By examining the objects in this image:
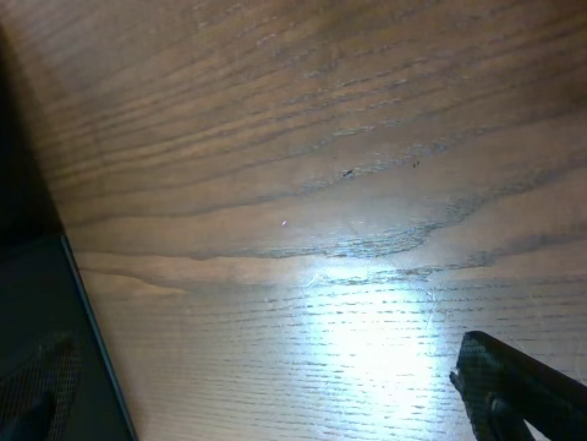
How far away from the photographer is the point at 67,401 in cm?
8.8

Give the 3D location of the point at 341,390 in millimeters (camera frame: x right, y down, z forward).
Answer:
(25, 90, 214)

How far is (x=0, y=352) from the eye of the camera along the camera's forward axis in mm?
213

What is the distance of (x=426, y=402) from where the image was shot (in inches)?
7.78

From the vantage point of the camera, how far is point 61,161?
0.240m

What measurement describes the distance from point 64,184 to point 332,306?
0.185 meters

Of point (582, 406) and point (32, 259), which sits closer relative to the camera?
point (582, 406)

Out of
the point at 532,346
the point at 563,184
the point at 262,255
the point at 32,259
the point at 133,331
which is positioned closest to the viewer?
the point at 563,184

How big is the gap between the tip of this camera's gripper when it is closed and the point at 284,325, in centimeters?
12.2

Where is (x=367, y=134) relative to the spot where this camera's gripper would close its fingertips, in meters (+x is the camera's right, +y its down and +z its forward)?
(0.038, -0.071, 0.075)

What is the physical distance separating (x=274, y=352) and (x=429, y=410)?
0.273 ft

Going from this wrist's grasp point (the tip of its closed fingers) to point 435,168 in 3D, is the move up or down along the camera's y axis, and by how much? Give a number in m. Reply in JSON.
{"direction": "up", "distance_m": 0.055}

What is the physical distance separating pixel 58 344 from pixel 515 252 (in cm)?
16.1

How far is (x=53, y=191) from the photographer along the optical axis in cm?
25.0

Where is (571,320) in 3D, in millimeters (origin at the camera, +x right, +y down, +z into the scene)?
(109, 39, 163)

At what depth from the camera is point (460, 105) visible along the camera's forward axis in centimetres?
15.4

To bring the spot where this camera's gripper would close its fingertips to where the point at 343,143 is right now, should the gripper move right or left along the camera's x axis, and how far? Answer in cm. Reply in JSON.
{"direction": "right", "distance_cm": 2.8}

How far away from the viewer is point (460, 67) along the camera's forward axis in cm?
15.0

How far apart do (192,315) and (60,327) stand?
9.4 centimetres

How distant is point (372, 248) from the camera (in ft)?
0.603

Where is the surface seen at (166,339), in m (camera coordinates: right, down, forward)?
(-0.082, 0.077, 0.253)

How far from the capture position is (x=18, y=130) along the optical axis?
24.5 cm

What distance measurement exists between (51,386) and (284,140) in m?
0.134

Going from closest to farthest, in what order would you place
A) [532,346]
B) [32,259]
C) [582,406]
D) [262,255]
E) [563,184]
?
[582,406] < [563,184] < [532,346] < [262,255] < [32,259]

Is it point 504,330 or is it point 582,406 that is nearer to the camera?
point 582,406

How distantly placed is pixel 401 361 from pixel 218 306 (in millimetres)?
103
